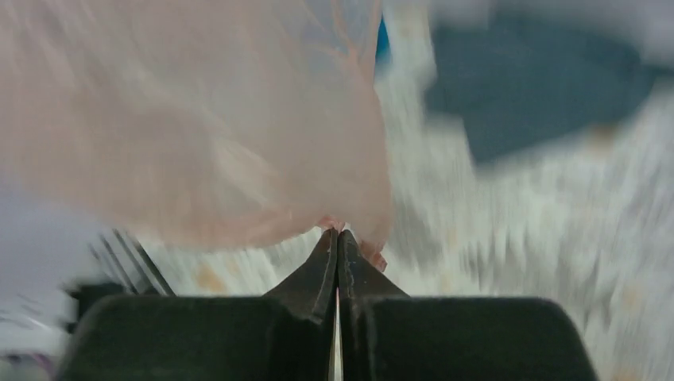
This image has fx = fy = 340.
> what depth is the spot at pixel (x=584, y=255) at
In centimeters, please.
Somewhere near 37.4 centimeters.
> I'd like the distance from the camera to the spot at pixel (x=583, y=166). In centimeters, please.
The depth is 42.0 centimeters.
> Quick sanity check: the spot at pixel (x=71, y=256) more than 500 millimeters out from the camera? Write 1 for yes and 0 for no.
1
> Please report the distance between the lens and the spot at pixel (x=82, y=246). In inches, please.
About 27.6 inches.
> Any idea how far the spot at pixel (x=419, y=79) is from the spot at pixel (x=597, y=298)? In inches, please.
Close to 16.3 inches.
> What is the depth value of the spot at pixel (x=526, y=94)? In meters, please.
It's 0.466 meters away.
